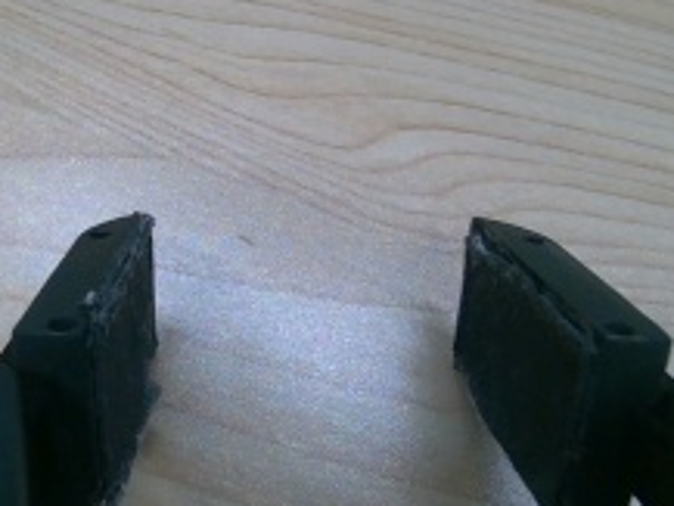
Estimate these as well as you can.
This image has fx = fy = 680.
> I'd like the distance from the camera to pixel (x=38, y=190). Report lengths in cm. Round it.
12
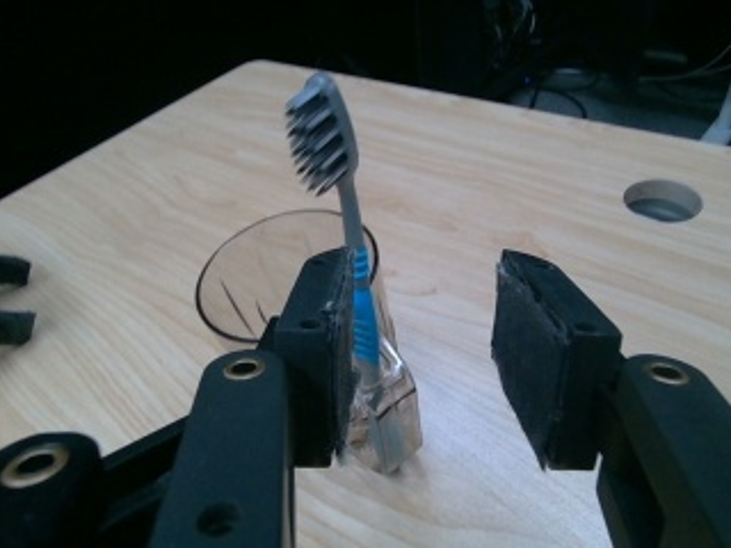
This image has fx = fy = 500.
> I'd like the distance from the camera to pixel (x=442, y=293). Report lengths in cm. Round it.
32
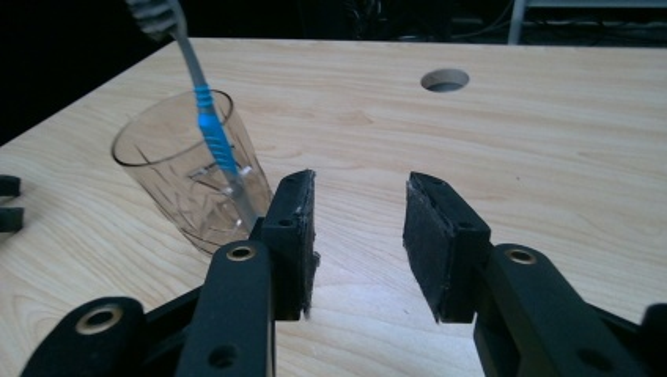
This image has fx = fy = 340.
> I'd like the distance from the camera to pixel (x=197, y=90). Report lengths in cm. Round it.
17
